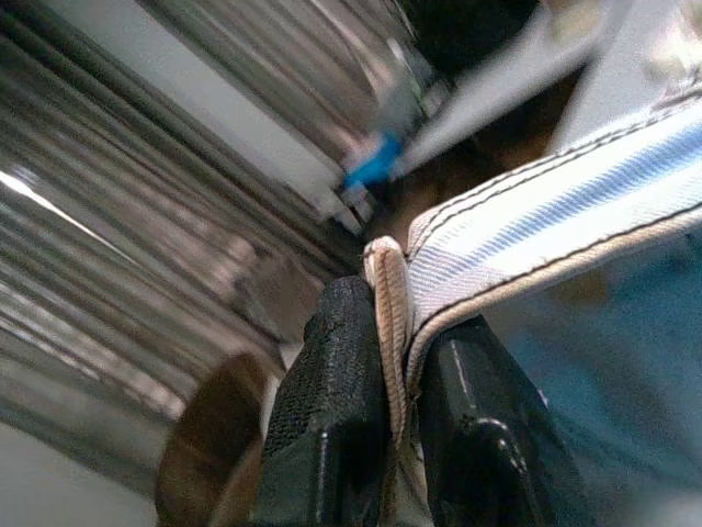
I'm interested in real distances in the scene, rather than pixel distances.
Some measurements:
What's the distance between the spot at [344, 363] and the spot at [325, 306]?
1.6cm
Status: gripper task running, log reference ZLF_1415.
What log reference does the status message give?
The log reference is ZLF_1415.
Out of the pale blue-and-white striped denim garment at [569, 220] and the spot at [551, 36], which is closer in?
The pale blue-and-white striped denim garment at [569, 220]
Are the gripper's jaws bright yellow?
No, the gripper's jaws are black.
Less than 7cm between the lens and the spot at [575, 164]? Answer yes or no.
No
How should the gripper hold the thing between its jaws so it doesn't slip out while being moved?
Firmly, keeping the edge pinched.
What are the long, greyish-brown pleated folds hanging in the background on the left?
They look like curtains.
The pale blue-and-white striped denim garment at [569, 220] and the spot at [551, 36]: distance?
107.8cm
